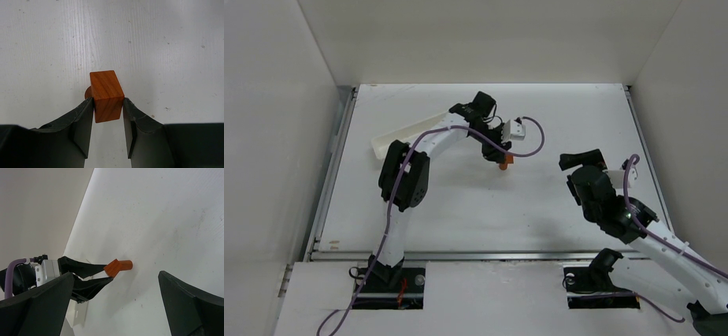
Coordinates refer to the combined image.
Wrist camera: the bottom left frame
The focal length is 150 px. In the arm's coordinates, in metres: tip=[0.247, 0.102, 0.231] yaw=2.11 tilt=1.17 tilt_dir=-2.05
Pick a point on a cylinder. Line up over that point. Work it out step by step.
Cylinder: pixel (126, 264)
Going straight down, the gripper lands at: (205, 266)
Offset right in the picture ~ -0.196 m
Offset up in the picture ~ 0.002 m
Picture right, in the arm's axes = (cos(yaw), sin(yaw)) = (cos(2.11), sin(2.11)) = (-0.513, 0.858)
Picture up, in the arm's axes = (-sin(yaw), cos(yaw)) = (-0.858, -0.513)
Move = offset right * picture right + offset up * picture up = -0.196 * (-0.513, 0.858) + 0.002 * (-0.858, -0.513) = (0.099, -0.169) m
Target = tip + move = (0.247, 0.102) + (0.099, -0.169) = (0.346, -0.067) m
Distance to move = sqrt(0.099**2 + (-0.169)**2) = 0.196 m
Already lined up (within 0.02 m)? 0.196 >= 0.02, so no
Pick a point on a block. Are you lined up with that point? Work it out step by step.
Block: pixel (113, 267)
Going straight down, the gripper lands at: (205, 266)
Offset right in the picture ~ -0.192 m
Offset up in the picture ~ -0.003 m
Picture right, in the arm's axes = (cos(yaw), sin(yaw)) = (cos(2.11), sin(2.11)) = (-0.513, 0.858)
Picture up, in the arm's axes = (-sin(yaw), cos(yaw)) = (-0.858, -0.513)
Move = offset right * picture right + offset up * picture up = -0.192 * (-0.513, 0.858) + (-0.003) * (-0.858, -0.513) = (0.101, -0.163) m
Target = tip + move = (0.247, 0.102) + (0.101, -0.163) = (0.348, -0.061) m
Distance to move = sqrt(0.101**2 + (-0.163)**2) = 0.192 m
Lined up (within 0.02 m)? 0.192 >= 0.02, so no
